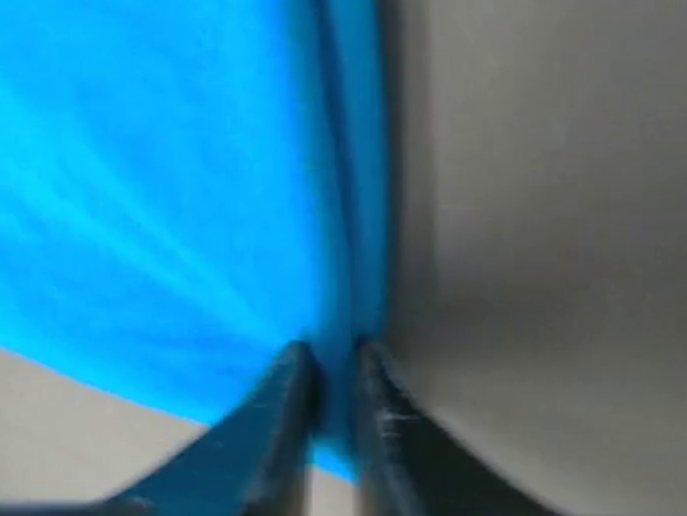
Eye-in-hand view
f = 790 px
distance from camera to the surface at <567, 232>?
~0.120 m
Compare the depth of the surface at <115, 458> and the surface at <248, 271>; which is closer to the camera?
the surface at <248, 271>
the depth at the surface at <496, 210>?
~0.125 m
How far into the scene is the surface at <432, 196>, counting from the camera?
~0.131 m
